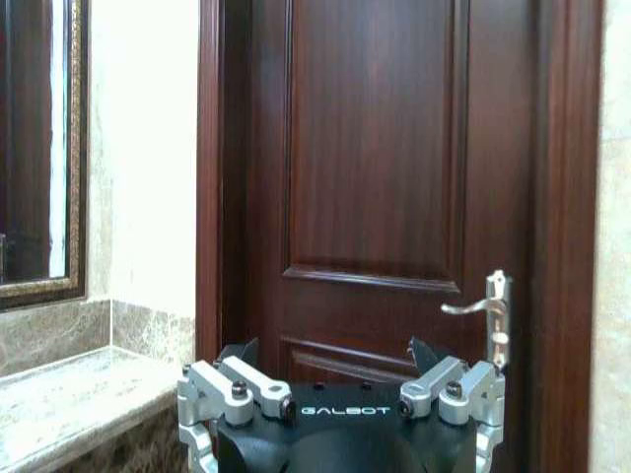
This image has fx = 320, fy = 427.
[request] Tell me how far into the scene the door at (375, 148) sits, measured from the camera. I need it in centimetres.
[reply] 74.0 cm
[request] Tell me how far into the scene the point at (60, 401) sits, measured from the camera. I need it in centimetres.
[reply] 68.8 cm
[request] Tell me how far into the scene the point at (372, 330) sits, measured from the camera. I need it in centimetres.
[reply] 74.4 cm
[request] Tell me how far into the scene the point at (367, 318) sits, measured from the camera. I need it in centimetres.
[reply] 74.9 cm
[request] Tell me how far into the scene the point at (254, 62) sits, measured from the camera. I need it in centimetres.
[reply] 88.6 cm
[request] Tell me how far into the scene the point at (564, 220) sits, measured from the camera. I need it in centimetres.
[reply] 49.0 cm
